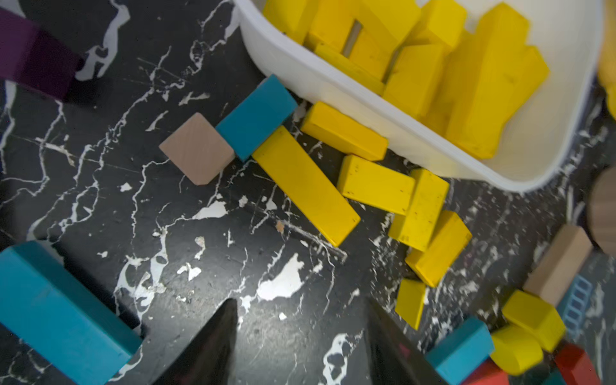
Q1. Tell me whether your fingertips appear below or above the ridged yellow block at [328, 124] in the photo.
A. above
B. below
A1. B.

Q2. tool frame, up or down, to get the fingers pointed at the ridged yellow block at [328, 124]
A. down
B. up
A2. B.

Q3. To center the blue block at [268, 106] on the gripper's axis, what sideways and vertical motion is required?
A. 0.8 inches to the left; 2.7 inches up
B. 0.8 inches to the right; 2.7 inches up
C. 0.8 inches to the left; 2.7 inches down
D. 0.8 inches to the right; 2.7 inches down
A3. A.

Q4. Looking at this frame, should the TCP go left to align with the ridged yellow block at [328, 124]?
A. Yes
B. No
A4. B.

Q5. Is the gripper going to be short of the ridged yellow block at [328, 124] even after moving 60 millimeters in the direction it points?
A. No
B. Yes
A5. B.

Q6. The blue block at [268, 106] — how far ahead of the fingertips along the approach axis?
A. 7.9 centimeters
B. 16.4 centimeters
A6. A.

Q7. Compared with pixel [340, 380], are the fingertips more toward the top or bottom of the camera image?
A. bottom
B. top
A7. B.

